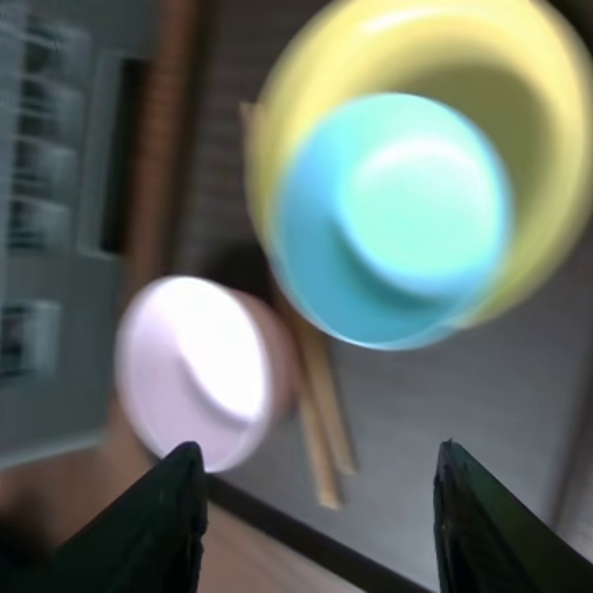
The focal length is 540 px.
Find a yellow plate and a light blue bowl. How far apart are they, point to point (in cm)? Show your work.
Yellow plate: pixel (485, 55), depth ≈ 27.0 cm
Light blue bowl: pixel (392, 211), depth ≈ 29.5 cm
Difference in the image plane ≈ 8.7 cm
Depth difference = 29.5 - 27.0 = 2.5 cm
Straight-line distance = sqrt(difference in the image plane^2 + depth difference^2) = sqrt(8.7^2 + 2.5^2) = 9.1 cm
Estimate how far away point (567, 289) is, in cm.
25.5
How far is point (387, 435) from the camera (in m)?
0.308
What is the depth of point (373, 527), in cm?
31.6
